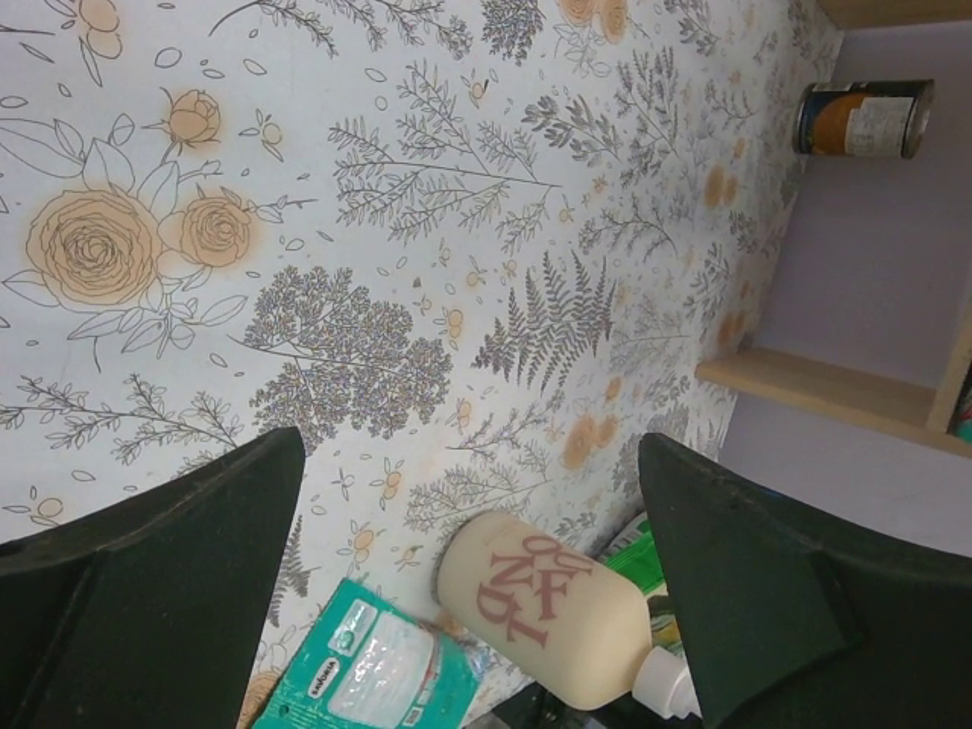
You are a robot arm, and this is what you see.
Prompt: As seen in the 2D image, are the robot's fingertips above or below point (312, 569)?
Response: above

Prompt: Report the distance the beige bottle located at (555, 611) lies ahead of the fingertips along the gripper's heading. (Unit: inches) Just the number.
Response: 1.0

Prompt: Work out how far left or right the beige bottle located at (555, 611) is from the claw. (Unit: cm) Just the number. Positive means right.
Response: 4.6

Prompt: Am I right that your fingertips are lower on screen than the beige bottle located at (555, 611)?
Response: no

